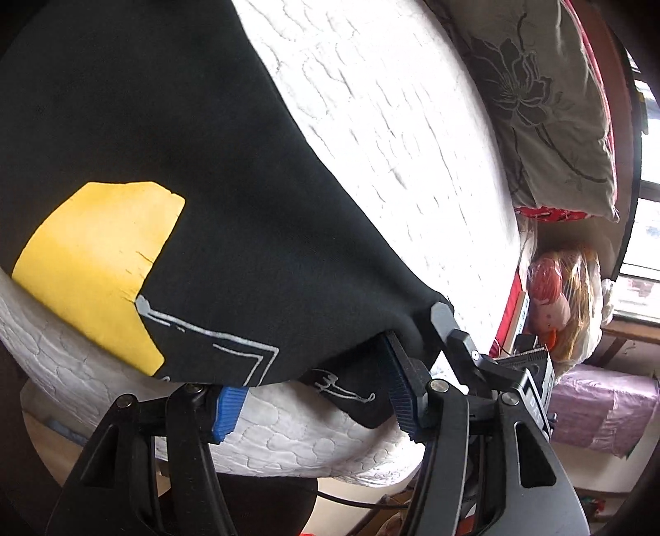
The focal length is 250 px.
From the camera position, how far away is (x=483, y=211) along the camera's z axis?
0.847ft

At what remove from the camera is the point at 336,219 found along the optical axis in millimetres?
108

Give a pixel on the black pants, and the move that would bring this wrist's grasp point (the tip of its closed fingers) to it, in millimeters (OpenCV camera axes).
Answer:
(173,136), offset (-49, -80, -63)

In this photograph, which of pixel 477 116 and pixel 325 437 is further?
pixel 477 116

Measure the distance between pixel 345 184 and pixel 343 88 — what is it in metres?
0.056

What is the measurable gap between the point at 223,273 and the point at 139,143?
0.057m

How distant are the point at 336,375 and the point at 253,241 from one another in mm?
78

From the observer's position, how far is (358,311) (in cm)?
11.3

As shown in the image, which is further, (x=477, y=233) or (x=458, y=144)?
(x=477, y=233)

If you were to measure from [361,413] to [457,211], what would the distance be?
0.189m

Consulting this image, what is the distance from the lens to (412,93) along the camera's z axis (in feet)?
0.478

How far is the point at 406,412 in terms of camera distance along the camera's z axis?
0.240 ft

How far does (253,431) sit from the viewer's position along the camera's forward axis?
4.84 inches

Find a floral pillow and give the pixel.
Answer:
[548,102]

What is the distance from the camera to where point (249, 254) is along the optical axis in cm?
9.0

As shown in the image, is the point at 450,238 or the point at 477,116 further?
the point at 477,116

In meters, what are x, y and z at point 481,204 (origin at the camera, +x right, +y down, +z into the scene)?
(0.193, -0.079, 0.251)

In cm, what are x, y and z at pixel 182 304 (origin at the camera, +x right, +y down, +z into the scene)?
(-4.7, 1.2, 7.8)

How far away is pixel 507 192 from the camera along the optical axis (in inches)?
14.16
